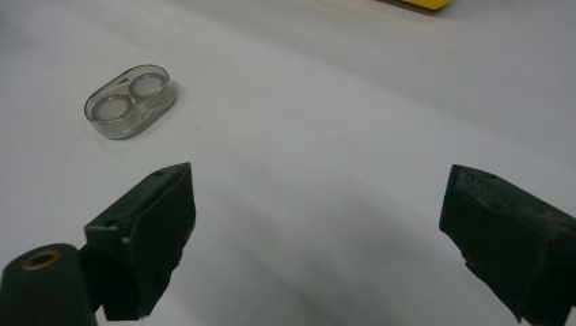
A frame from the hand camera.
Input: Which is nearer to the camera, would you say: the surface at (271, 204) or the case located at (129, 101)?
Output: the surface at (271, 204)
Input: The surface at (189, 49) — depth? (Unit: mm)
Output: approximately 264 mm
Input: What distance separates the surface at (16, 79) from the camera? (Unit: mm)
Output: approximately 245 mm
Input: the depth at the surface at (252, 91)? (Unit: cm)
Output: approximately 23.2 cm
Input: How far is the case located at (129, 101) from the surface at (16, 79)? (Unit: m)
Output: approximately 0.127 m
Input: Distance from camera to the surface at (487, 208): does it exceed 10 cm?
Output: no
